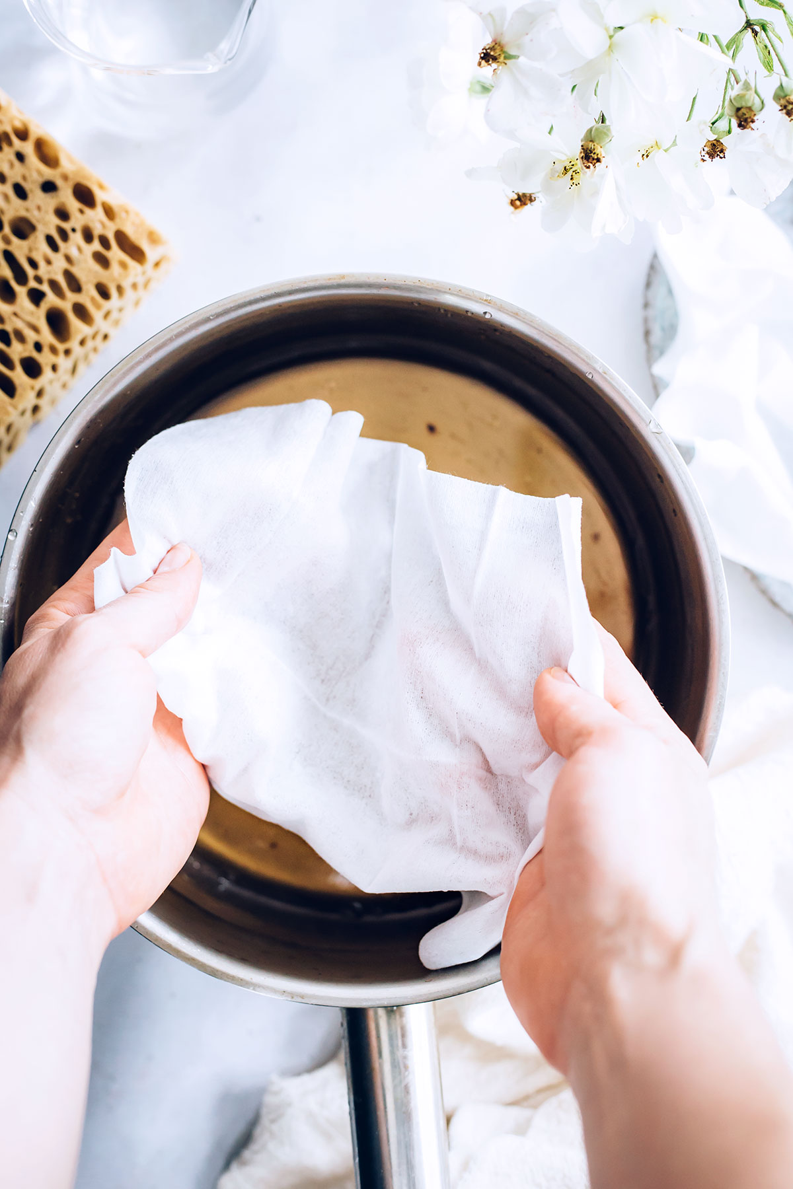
(1) From the image, estimate how long the white flower at <568, 180> really is.
[A] 0.021 m [B] 0.040 m
Solution: B
(2) To pick up the white towel at <367, 648>, how wide is it across?
[A] 0.195 m [B] 0.396 m
Solution: A
(3) which one closer to camera, the white towel at <367, 648> or the white flower at <568, 180>?
[A] the white towel [B] the white flower
Solution: B
(4) What is the true 3D distance from the white towel at <367, 648> to the white flower at <568, 180>?
[A] 0.176 m [B] 0.320 m [C] 0.097 m
Solution: A
